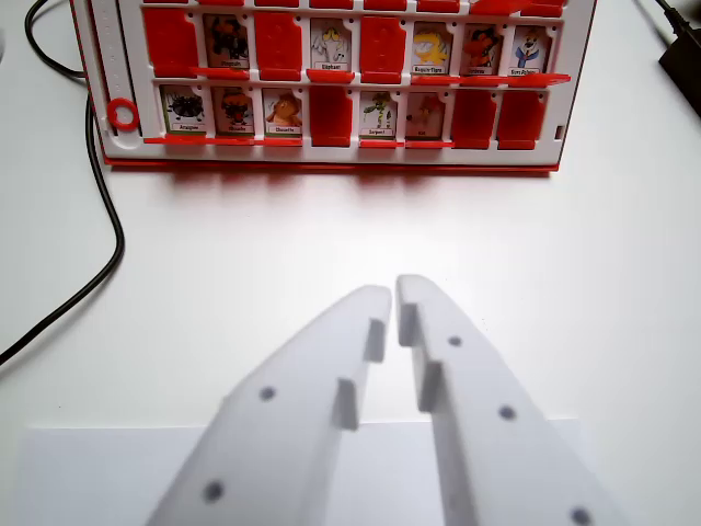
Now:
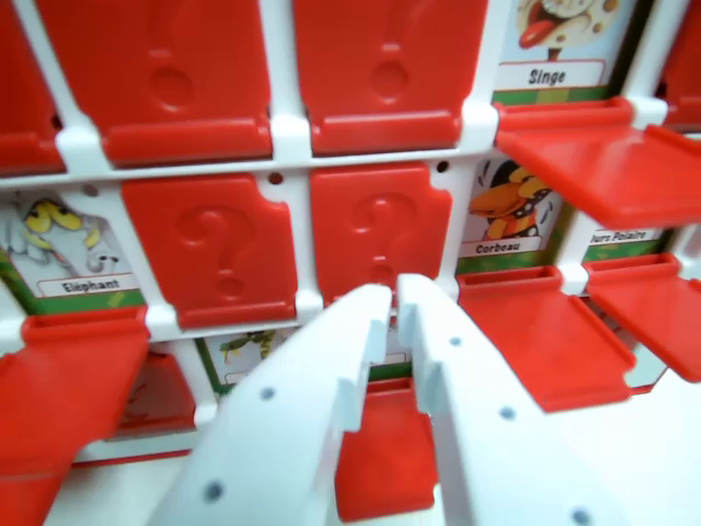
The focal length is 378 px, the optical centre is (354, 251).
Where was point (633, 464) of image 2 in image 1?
[549, 206]
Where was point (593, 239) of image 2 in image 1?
[513, 71]
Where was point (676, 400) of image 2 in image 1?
[574, 184]
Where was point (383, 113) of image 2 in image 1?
out of view
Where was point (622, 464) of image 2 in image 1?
[543, 205]
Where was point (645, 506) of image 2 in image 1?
[556, 225]
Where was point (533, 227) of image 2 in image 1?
[488, 61]
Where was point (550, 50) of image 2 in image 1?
out of view
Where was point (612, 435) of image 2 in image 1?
[538, 193]
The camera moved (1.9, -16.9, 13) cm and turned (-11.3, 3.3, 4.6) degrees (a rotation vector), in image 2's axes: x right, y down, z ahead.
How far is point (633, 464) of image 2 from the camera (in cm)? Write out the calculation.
Same point in image 1: (549, 206)
Lens distortion: small
Corrected for the turn = (549, 206) rotated by (11.3, -3.3, -4.6) degrees = (523, 115)
Shift in y = 115 - 464 = -349 px
Pixels from centre = 115 - 251 = -136 px
Depth = (focal length * move down - pixels from centre * move ahead) / shift = (378 * (-16.9) - (-136) * 13) / (-349) = (-6388.2 - (-1768)) / (-349) = -4620.2 / (-349) = 13.2 cm
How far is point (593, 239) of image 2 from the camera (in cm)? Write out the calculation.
Same point in image 1: (513, 71)
Lens distortion: small
Corrected for the turn = (513, 71) rotated by (11.3, -3.3, -4.6) degrees = (487, -39)
Shift in y = -39 - 239 = -278 px
Pixels from centre = -39 - 251 = -290 px
Depth = (focal length * move down - pixels from centre * move ahead) / shift = (378 * (-16.9) - (-290) * 13) / (-278) = (-6388.2 - (-3770)) / (-278) = -2618.2 / (-278) = 9.4 cm
